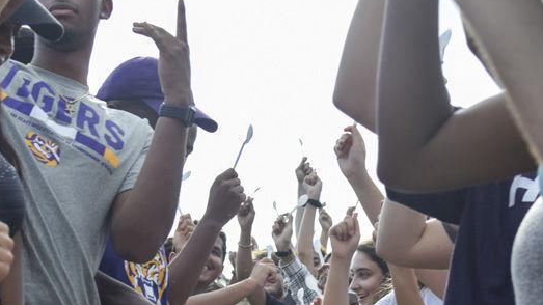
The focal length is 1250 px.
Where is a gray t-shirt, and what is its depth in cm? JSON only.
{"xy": [69, 196], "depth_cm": 236.3}
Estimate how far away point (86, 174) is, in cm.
239.9
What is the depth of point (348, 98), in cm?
187.5
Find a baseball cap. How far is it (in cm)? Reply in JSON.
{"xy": [143, 87], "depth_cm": 298.7}
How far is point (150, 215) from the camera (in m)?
2.385
